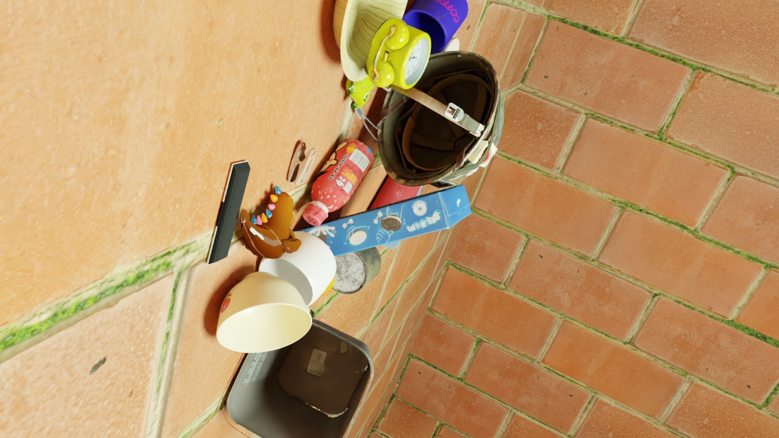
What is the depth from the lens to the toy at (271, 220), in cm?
67.7
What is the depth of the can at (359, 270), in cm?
104.5
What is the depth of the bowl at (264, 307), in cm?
72.3
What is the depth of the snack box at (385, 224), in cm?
87.8
